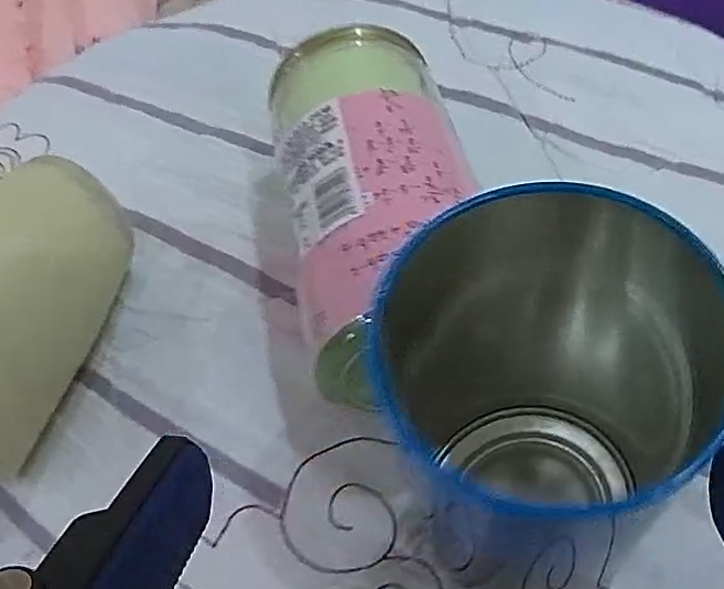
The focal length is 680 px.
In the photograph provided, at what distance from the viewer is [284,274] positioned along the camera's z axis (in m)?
0.26

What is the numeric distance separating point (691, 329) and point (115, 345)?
0.694 ft

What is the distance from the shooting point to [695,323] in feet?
0.38

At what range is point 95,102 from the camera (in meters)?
0.35

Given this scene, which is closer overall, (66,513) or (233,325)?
(66,513)

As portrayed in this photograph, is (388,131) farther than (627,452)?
Yes

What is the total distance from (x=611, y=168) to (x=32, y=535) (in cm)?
27.2

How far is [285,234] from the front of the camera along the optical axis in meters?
0.27

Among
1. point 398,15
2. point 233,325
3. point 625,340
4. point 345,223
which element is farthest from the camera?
point 398,15

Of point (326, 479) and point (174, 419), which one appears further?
point (174, 419)

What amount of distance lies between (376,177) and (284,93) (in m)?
0.07

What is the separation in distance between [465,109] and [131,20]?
2.683 ft

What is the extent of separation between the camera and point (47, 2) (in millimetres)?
900

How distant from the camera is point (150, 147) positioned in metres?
0.32

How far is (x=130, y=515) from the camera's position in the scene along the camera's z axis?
0.09m

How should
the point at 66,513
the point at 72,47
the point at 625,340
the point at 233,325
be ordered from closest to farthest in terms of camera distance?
the point at 625,340
the point at 66,513
the point at 233,325
the point at 72,47

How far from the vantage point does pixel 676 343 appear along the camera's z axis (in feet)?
0.40

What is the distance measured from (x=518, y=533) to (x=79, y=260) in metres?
0.18

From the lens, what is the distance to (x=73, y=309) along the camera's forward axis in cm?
22.7

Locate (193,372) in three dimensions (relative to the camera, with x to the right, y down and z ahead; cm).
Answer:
(-6.2, 2.9, 24.4)

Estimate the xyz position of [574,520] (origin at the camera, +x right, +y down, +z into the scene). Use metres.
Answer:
(0.031, 0.034, 0.093)

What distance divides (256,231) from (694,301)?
0.20m

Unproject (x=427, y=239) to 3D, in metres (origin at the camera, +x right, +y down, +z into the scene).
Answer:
(0.012, -0.010, 0.125)
